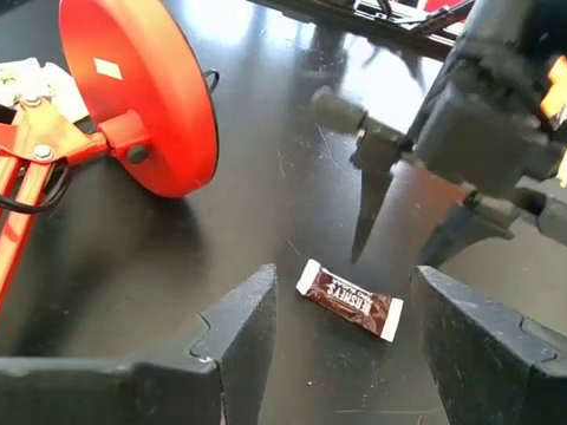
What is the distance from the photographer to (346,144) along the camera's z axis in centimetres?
40.1

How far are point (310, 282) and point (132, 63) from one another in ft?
0.59

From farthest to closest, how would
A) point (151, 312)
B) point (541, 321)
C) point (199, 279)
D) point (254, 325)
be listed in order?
1. point (541, 321)
2. point (199, 279)
3. point (151, 312)
4. point (254, 325)

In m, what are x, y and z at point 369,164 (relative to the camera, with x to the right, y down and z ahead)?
(0.052, -0.029, 0.232)

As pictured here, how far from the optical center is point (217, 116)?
394 mm

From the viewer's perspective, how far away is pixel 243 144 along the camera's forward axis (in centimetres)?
37.2

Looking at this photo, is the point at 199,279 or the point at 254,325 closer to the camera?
the point at 254,325

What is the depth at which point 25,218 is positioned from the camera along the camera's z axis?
0.670 ft

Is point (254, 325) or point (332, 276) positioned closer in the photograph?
point (254, 325)

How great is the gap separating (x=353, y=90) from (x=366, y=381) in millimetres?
354

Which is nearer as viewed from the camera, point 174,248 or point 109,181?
point 174,248

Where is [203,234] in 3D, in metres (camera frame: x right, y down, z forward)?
(-0.061, 0.017, 0.295)

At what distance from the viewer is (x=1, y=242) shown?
0.649 ft

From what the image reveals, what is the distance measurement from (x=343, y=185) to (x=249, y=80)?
18.1 cm

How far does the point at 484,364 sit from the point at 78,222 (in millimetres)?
285

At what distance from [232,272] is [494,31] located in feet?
0.71

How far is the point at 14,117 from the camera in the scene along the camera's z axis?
0.22 metres

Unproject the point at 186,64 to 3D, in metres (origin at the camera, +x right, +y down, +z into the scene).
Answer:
(-0.054, -0.082, 0.213)

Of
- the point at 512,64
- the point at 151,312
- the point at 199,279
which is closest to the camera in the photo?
the point at 512,64

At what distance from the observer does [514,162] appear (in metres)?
0.17

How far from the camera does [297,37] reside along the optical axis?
0.54m

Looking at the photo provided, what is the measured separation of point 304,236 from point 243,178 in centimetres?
7.8

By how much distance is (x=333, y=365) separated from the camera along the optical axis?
0.807 feet
